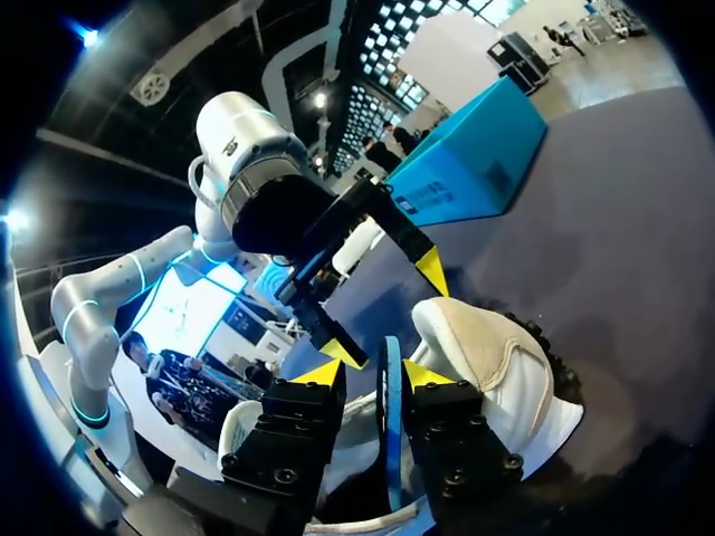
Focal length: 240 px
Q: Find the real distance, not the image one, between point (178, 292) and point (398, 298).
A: Roughly 1.85 meters
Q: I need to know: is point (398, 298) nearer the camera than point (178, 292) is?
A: Yes
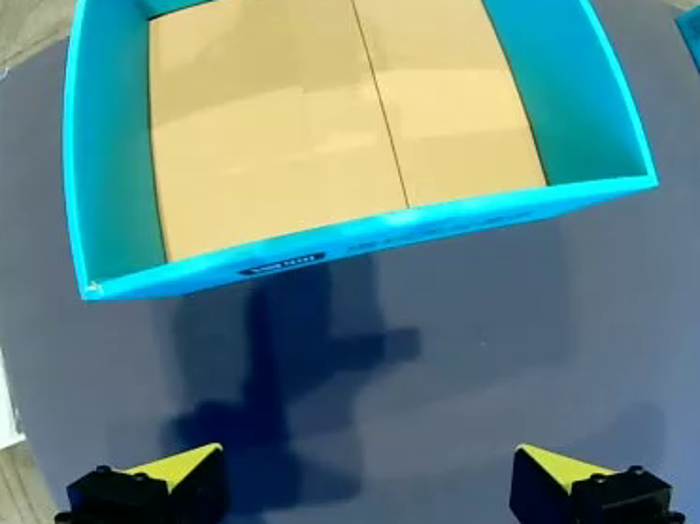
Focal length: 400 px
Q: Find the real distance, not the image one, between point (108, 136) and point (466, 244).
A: Roughly 0.30 meters
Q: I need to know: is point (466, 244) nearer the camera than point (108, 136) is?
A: No
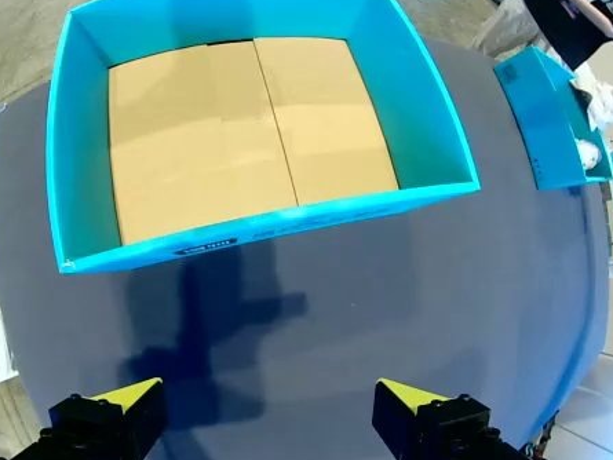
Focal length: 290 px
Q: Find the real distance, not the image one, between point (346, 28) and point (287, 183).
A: Roughly 0.27 meters
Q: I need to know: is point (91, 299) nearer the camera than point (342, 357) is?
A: Yes
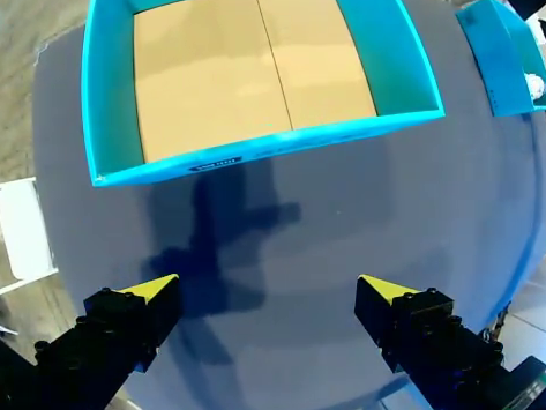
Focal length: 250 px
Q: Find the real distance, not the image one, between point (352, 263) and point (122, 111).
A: Roughly 0.39 meters
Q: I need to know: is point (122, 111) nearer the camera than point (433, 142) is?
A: Yes
